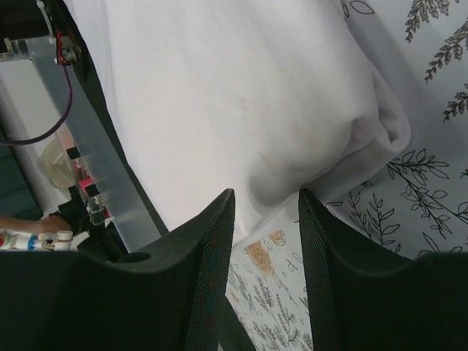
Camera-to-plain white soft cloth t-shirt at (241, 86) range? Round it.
Approximately 13 cm
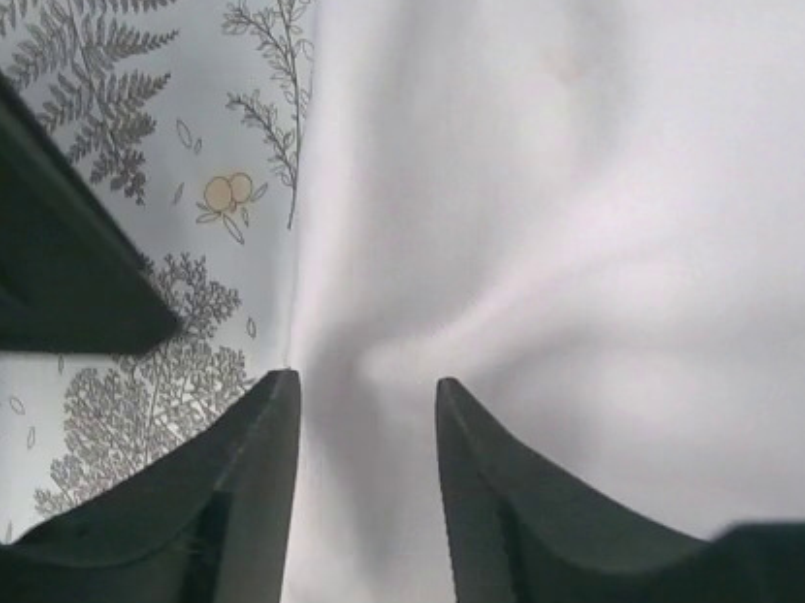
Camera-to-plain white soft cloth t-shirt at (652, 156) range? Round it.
Approximately 16 cm
